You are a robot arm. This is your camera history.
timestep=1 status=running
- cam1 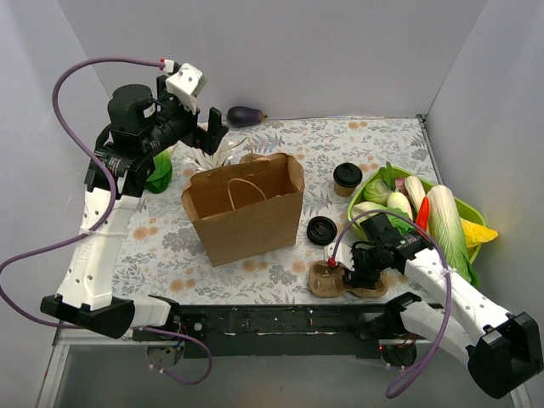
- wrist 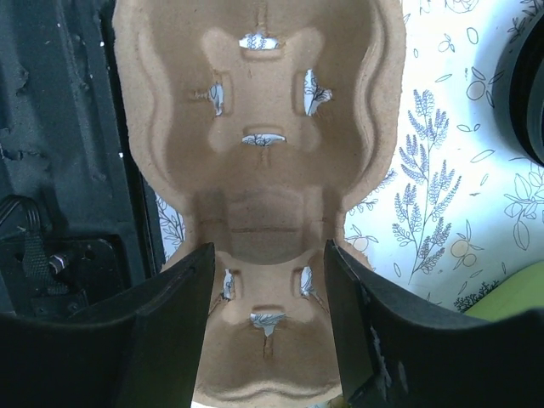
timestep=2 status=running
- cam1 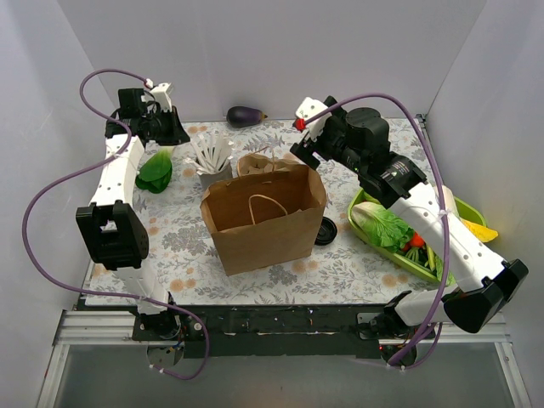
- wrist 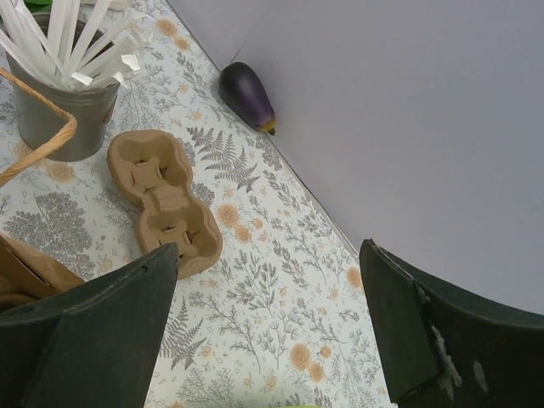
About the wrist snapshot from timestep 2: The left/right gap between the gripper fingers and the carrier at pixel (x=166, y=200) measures 142 mm left.
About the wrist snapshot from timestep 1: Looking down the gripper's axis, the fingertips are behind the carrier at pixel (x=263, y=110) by 64 mm.
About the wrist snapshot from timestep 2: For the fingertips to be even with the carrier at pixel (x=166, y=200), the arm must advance 214 mm.
